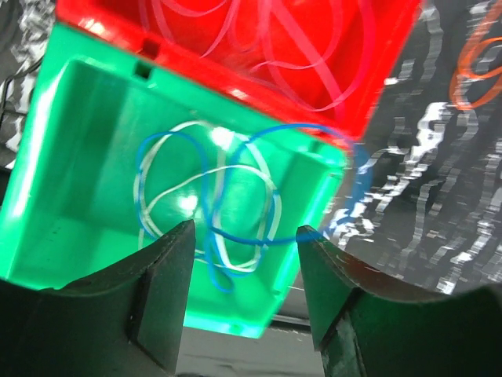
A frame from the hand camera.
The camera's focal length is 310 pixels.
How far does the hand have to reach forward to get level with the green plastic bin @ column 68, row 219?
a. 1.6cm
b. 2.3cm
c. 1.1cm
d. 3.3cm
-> d
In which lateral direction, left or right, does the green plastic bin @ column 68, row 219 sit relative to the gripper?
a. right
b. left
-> b
